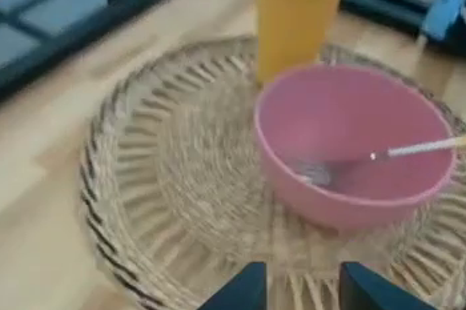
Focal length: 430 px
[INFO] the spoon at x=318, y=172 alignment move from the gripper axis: Right 0.036 m, down 0.046 m.
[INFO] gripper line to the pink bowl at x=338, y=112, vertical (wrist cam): Up 0.005 m.
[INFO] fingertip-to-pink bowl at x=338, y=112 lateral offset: Right 0.053 m.
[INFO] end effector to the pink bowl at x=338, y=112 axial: 0.292 m.
